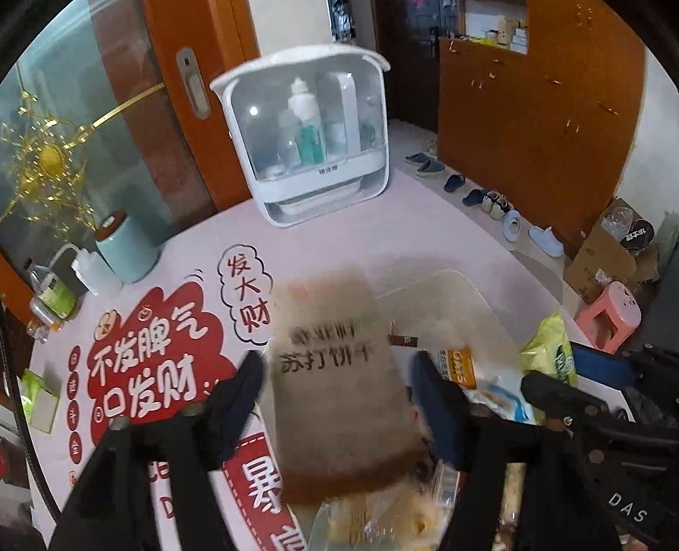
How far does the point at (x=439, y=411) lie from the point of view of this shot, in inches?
3 in.
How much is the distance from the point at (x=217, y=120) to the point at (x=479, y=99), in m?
1.69 m.
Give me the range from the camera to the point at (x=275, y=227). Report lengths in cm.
50 cm.
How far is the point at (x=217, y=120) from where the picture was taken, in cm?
44 cm.
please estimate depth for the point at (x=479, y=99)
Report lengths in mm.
1333 mm.
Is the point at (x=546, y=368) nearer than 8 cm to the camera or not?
Nope.
